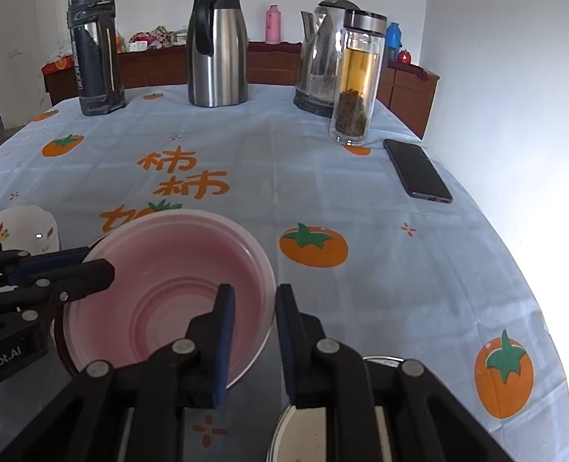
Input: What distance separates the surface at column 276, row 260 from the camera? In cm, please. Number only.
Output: 23.9
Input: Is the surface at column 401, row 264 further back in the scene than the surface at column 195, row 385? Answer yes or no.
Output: yes
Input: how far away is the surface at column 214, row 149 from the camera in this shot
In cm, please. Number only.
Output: 37.3
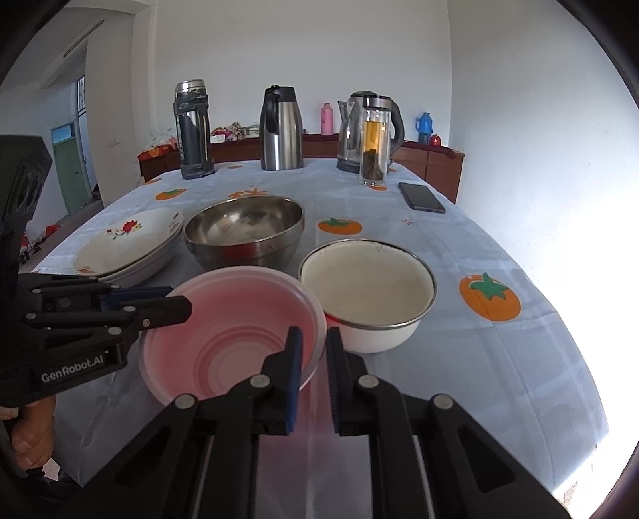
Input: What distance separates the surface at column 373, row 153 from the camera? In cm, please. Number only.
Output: 49.0
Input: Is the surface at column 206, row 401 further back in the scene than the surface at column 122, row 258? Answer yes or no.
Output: no
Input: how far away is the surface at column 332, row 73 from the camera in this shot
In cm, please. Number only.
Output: 191.2
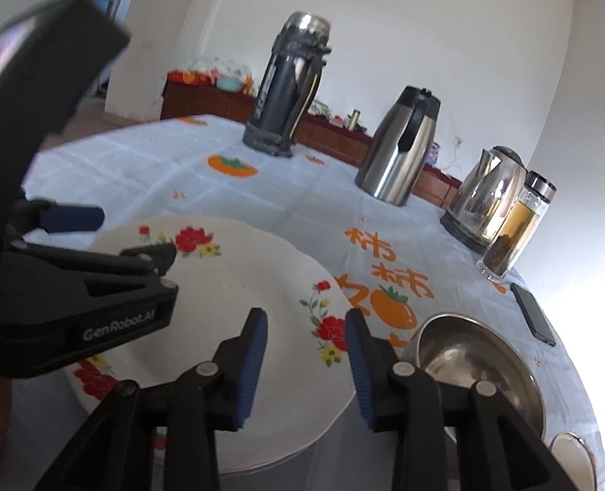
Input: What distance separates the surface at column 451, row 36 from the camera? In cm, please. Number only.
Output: 174.1
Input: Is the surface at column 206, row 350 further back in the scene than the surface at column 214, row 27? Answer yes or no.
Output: no
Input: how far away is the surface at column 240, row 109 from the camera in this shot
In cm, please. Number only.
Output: 216.6
